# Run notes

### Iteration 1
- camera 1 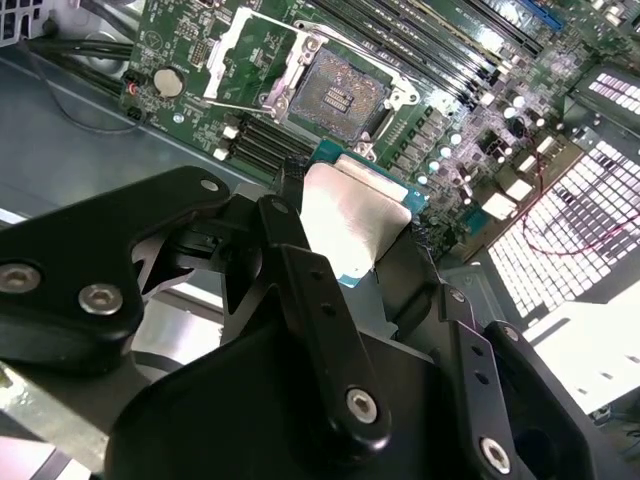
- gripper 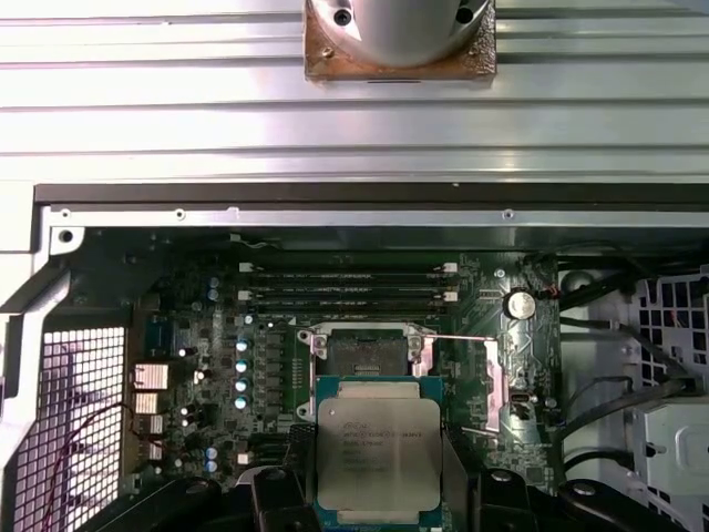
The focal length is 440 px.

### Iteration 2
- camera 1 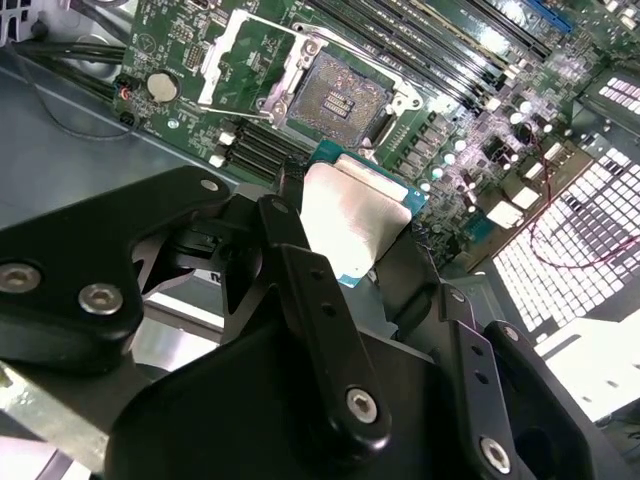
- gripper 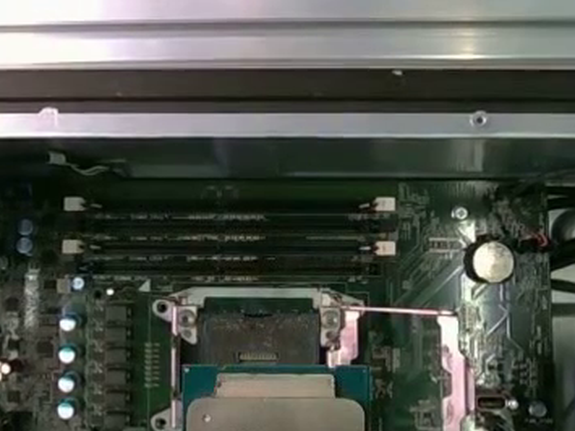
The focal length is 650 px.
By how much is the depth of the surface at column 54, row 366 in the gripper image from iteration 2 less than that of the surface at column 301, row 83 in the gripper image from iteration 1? 5.9 cm
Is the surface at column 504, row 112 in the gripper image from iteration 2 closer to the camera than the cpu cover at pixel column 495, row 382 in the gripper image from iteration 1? Yes
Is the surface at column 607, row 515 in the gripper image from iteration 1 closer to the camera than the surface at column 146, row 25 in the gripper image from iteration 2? Yes
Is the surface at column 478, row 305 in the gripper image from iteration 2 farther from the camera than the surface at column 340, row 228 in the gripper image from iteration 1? Yes
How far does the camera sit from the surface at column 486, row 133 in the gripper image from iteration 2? About 17.4 cm
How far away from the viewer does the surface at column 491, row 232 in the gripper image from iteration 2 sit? About 32.4 cm
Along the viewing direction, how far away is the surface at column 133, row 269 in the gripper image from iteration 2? About 31.1 cm
